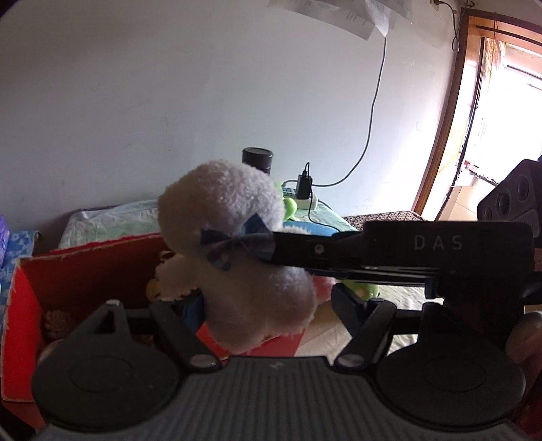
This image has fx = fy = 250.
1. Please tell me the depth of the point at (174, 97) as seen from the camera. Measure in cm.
Estimated at 53.8 cm.
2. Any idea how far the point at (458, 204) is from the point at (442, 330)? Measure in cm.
They're about 286.0 cm apart.
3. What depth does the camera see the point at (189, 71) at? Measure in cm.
Somewhere near 52.2 cm.
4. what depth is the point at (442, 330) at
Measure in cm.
7.8 cm from the camera.
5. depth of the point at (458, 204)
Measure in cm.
I'd estimate 221.8 cm.
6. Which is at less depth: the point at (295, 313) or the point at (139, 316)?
The point at (139, 316), by the look of it.
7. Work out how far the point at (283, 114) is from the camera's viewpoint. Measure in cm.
Somewhere near 71.9 cm.
